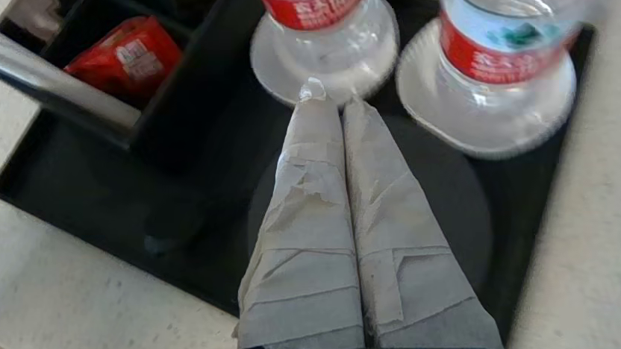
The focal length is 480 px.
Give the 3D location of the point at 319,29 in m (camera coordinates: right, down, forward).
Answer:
(0.005, -0.082, 0.267)

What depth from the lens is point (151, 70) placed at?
30.9cm

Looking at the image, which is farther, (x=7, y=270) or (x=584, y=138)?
(x=7, y=270)

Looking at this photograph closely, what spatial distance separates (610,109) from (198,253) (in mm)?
252

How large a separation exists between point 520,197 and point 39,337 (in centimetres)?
31.0

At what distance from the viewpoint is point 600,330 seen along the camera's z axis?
0.239 metres

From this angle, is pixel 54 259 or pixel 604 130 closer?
pixel 604 130

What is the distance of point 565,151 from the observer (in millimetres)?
268

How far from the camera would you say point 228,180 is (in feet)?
1.006

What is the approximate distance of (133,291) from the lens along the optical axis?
305 millimetres

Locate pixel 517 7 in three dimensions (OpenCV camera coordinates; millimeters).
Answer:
(80, -64, 182)

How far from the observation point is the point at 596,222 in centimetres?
25.2

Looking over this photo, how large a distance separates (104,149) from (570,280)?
302mm

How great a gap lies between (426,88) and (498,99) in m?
0.047

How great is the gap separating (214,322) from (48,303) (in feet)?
0.404

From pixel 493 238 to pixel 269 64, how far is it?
0.562 ft

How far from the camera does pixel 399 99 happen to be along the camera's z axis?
0.962ft

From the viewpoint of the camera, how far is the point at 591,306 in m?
0.243

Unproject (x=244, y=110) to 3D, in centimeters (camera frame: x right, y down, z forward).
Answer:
(-4.5, -4.3, 32.0)

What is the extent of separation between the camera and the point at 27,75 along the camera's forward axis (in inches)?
10.73

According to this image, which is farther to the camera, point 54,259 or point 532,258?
point 54,259
